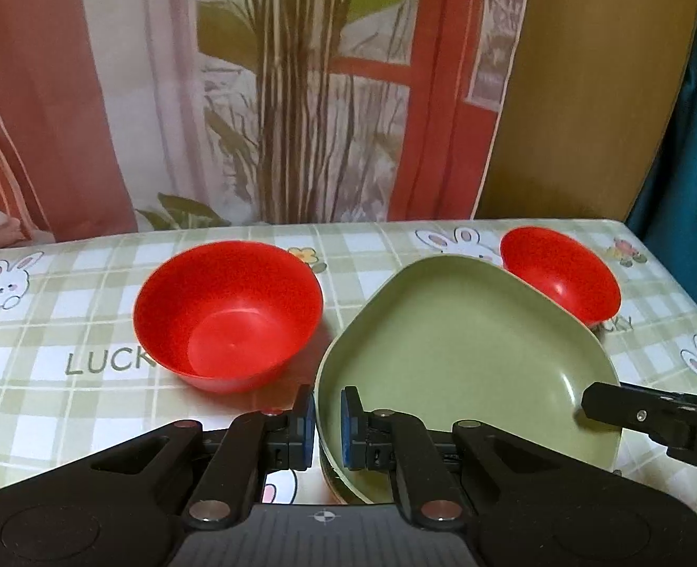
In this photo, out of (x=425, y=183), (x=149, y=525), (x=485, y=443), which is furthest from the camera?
(x=425, y=183)

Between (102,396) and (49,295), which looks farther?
(49,295)

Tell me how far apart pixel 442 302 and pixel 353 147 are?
204 mm

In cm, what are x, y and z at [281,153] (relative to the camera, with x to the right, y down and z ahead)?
(-6.0, -11.9, 34.8)

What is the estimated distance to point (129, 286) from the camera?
0.903 feet

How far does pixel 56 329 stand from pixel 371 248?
26.9 centimetres

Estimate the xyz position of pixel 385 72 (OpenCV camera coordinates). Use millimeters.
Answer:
(34, -182, 308)

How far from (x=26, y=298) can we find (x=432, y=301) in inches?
12.43

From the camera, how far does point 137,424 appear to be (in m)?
0.19

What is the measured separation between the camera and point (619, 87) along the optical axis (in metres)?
0.34

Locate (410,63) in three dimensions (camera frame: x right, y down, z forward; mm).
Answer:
(57, -192, 305)

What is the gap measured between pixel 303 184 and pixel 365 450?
0.32 meters

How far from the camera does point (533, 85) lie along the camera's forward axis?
1.094ft

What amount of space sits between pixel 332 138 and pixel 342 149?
0.02 meters

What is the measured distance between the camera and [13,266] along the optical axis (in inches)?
10.92

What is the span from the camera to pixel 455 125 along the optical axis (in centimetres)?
35.3

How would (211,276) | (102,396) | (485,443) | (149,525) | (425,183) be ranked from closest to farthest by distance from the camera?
(149,525), (485,443), (102,396), (211,276), (425,183)

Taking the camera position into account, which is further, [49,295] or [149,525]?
[49,295]

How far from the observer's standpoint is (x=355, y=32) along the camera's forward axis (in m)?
0.28

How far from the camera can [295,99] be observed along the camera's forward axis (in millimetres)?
310

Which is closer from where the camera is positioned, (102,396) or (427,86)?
(102,396)

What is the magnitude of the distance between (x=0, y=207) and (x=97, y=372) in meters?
0.25

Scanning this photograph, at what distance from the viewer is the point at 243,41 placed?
0.854 ft
